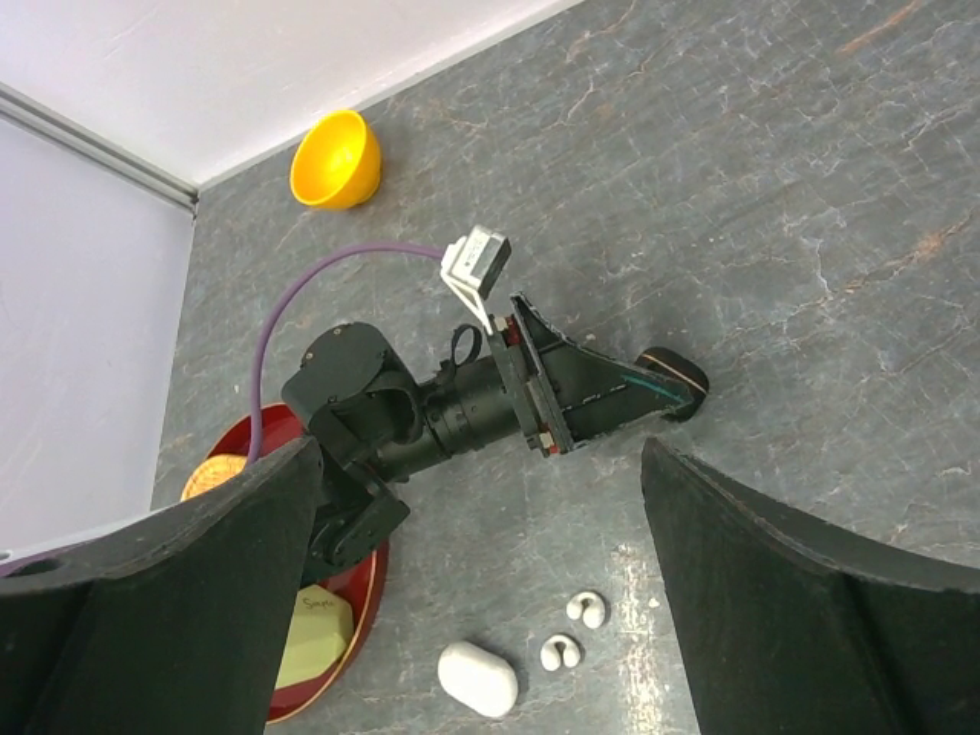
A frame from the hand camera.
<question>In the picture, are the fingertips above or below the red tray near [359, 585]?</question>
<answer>Above</answer>
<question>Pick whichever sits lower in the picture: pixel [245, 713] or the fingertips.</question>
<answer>Pixel [245, 713]</answer>
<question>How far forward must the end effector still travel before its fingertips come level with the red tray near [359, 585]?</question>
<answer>12.0 cm</answer>
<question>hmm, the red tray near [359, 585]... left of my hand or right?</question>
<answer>Left</answer>
